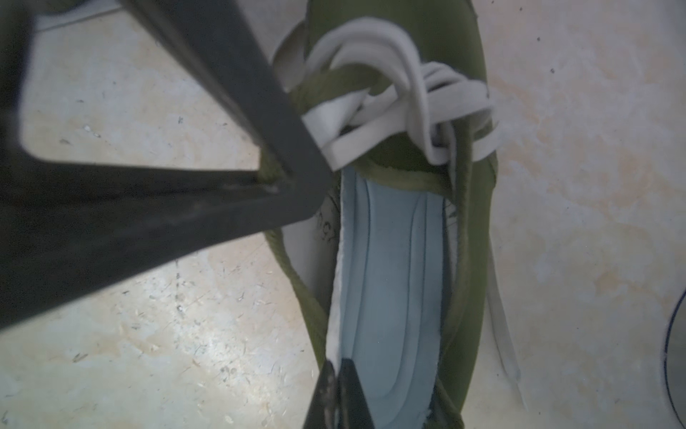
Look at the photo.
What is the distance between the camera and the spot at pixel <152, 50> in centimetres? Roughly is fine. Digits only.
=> 15
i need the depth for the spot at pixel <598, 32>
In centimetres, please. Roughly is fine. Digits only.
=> 18
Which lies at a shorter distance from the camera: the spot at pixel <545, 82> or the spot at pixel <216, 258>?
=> spot at pixel <216, 258>
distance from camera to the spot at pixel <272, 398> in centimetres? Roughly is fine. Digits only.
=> 15
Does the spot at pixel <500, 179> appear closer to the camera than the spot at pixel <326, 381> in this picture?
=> no
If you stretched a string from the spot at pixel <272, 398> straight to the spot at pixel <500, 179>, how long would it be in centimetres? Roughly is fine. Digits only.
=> 20
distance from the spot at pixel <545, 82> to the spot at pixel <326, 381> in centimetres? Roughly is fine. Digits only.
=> 23
